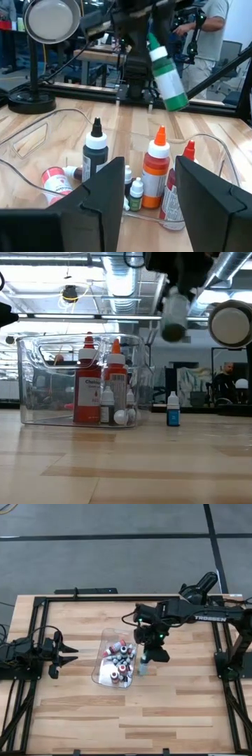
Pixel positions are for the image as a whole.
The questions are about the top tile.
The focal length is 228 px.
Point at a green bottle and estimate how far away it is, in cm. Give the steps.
Pixel: (166, 66)
Endpoints: (150, 33), (179, 110)
Apparent size = sqrt((179 - 150)^2 + (110 - 33)^2) = 82 px
Actual size: about 12.4 cm
Depth = focal length * actual size / apparent size = 228 * 12.4 / 82 = 34.5 cm
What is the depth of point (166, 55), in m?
0.33
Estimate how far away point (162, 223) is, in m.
0.30
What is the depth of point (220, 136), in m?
0.62
